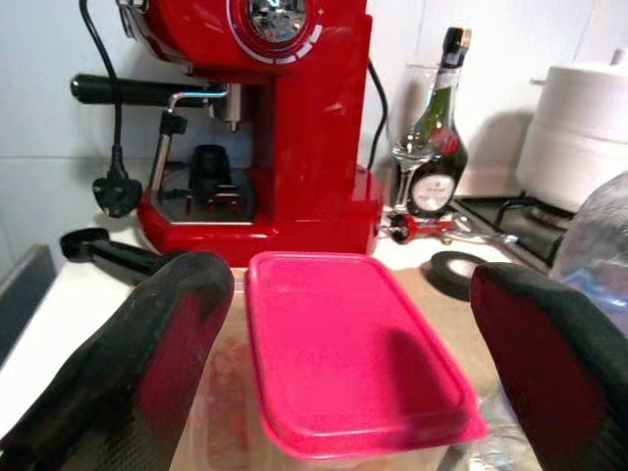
Give me the range from the camera to the red coffee machine @ (275, 118).
(1) 14.1 inches (2) 31.0 inches
Answer: (1) 14.1 inches
Find the real distance, not the image one, between the pink lid @ (347, 352) and the red coffee machine @ (275, 118).
(1) 3.0 inches (2) 10.8 inches (3) 5.7 inches
Answer: (2) 10.8 inches
Where along the depth axis is the pink lid @ (347, 352), counting from the camera?
(1) 5.1 inches (2) 9.5 inches
Answer: (1) 5.1 inches
